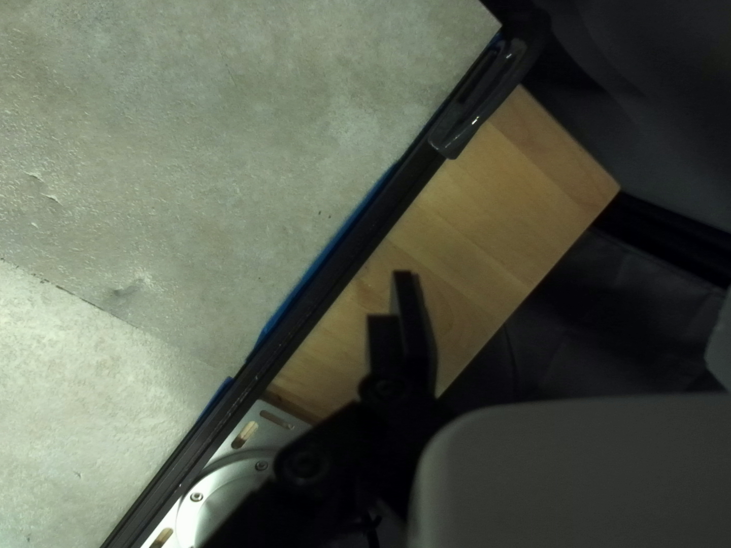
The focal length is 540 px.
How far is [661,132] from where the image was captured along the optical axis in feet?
1.090

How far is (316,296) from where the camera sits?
37.3 cm

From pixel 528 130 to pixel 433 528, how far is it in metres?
0.357

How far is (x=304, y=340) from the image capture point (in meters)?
0.404

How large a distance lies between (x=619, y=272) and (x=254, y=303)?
126.4 cm

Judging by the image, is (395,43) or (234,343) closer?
(395,43)

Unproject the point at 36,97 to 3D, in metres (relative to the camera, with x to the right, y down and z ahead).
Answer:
(-0.188, -0.101, 0.302)

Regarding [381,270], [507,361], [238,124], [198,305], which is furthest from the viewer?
[507,361]

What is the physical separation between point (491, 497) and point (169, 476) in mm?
391

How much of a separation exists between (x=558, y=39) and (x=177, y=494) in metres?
0.410

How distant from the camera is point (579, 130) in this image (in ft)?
1.260

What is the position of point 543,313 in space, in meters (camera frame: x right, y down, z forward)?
(0.457, 0.103, 1.408)

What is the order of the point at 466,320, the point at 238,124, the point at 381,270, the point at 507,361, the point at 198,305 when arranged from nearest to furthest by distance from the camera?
the point at 238,124 → the point at 198,305 → the point at 381,270 → the point at 466,320 → the point at 507,361

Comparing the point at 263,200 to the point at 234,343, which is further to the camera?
the point at 234,343

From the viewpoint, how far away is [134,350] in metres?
0.373

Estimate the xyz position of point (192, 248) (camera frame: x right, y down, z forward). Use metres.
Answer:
(-0.115, -0.017, 0.355)

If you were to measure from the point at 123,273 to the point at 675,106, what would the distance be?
34.8 centimetres

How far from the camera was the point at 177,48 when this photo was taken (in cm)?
31.0

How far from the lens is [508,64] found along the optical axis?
0.327 m

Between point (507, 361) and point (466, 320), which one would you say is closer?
point (466, 320)

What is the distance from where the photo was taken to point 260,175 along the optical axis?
0.348 metres

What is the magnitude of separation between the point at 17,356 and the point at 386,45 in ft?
1.038

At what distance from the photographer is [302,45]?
1.067 ft
